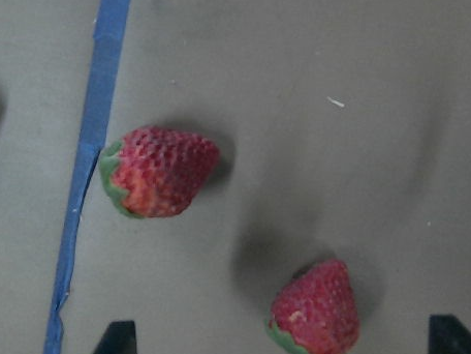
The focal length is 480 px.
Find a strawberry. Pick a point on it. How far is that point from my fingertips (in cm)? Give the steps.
Where the fingertips would meet: pixel (279, 329), depth ≈ 16.0 cm
Strawberry: pixel (155, 169), depth ≈ 15.1 cm
Forward = object depth - fingertip depth = 15.1 - 16.0 = -0.9 cm
Right of the fingertips ≈ -4.0 cm
Down from the fingertips ≈ -5.4 cm
Total distance = sqrt(forward^2 + right^2 + down^2) = sqrt((-0.9)^2 + (-4.0)^2 + (-5.4)^2) = 6.8 cm
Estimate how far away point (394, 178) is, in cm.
17.5
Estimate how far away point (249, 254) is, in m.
0.185
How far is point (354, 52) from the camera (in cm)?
16.7
